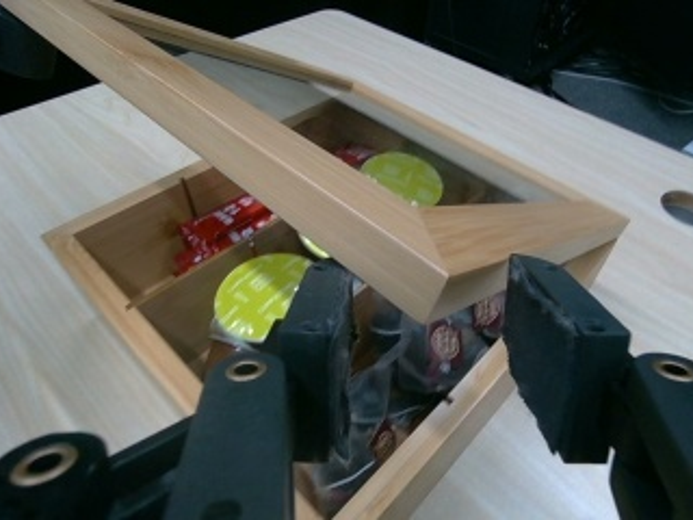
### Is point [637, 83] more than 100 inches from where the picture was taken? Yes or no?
No

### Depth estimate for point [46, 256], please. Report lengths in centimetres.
Approx. 36.0 centimetres

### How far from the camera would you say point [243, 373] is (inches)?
Approx. 2.7 inches

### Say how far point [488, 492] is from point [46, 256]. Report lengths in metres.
Approx. 0.339 metres

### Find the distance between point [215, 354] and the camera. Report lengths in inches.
Approx. 9.6 inches

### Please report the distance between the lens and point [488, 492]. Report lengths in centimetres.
Approx. 23.8 centimetres

